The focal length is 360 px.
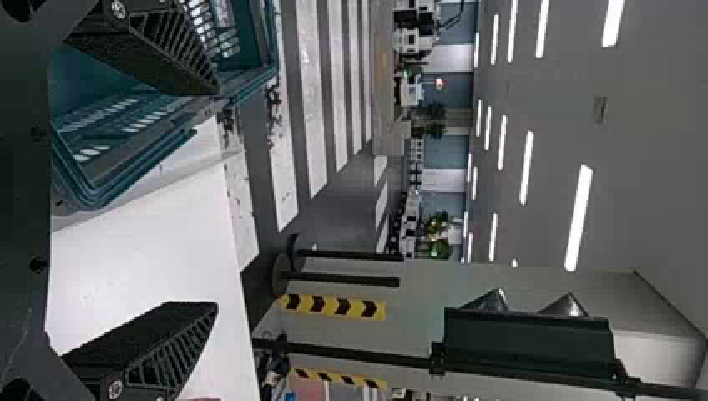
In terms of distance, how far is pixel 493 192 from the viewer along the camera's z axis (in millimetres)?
9017

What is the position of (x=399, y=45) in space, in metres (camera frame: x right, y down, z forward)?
(1.073, -3.591, 8.476)

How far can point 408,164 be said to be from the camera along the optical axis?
46.635 ft

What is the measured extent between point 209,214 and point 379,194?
7.308 meters

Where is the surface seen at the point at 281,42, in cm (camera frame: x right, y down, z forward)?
(-52.1, -112.0, 258.5)

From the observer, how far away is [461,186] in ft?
46.458

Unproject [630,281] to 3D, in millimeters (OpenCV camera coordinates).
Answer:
(2092, 628, 2717)

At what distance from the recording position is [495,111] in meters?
9.185

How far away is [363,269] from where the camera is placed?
3.125 m

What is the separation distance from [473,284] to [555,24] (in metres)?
4.206

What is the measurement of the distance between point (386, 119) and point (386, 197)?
244.7 cm

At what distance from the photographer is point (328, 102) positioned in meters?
3.777

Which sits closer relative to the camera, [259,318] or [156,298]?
[156,298]

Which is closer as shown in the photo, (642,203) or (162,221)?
(162,221)

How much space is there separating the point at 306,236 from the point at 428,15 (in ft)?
25.140

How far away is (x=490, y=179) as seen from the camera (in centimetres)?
962.8

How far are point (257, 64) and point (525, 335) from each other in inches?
66.61

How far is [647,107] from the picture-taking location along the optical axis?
2778 millimetres

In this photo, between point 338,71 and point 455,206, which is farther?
point 455,206

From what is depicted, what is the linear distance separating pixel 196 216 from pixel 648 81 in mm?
3495

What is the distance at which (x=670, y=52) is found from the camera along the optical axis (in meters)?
2.540

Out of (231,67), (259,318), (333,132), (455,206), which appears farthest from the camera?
(455,206)

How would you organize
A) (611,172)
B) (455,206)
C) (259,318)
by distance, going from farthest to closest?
(455,206)
(611,172)
(259,318)
